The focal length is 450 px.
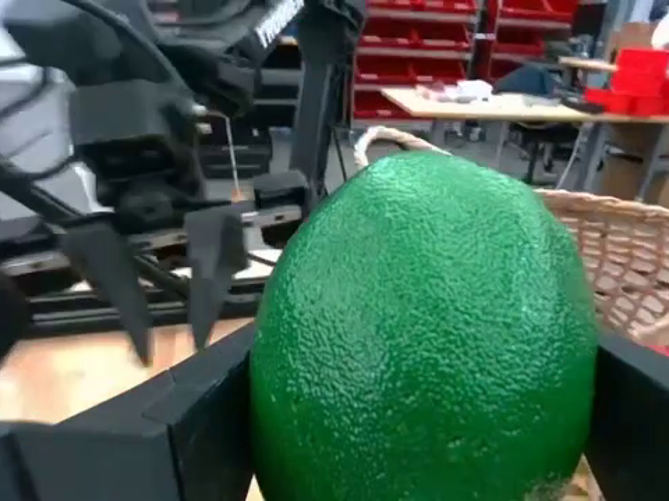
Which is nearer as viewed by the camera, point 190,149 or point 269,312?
point 269,312

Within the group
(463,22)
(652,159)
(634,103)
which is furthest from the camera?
(463,22)

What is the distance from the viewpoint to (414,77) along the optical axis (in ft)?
12.456

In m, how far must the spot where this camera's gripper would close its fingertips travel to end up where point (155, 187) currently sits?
0.205

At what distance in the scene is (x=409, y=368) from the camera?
6.6 cm

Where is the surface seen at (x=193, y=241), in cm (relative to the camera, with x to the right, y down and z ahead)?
(-7.7, -0.5, 25.4)

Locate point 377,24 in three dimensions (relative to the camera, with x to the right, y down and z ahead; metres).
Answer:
(0.356, -1.868, 3.691)

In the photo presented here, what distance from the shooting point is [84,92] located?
231mm

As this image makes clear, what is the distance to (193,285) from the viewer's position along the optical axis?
0.808 feet

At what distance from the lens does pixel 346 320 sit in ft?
0.230

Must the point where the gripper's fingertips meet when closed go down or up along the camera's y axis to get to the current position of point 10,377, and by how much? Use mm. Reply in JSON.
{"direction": "down", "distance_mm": 119}

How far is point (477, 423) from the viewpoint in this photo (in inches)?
2.53

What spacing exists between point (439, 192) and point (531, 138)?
3313 millimetres

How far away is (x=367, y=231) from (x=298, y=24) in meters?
0.527

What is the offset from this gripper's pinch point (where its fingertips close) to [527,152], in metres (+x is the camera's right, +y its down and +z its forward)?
(1.537, -0.809, 3.404)

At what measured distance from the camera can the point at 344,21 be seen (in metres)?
0.520

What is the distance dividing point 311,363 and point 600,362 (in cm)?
5.3

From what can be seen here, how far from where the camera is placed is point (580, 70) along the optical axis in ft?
11.232

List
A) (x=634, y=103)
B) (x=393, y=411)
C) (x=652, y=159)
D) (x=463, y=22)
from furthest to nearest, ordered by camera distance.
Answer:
(x=463, y=22) > (x=652, y=159) > (x=634, y=103) > (x=393, y=411)

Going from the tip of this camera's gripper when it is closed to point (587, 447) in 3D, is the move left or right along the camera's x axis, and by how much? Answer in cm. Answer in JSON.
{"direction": "right", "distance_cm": 3.0}

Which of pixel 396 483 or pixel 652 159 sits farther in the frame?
pixel 652 159

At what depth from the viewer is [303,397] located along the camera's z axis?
2.75 inches

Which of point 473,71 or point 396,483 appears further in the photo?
point 473,71

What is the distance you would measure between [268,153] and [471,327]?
348.2 cm

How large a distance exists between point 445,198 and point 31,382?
0.571 m

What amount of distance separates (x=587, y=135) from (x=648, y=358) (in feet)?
10.962

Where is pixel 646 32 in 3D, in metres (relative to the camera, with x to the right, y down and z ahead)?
(1.978, -1.387, 2.701)
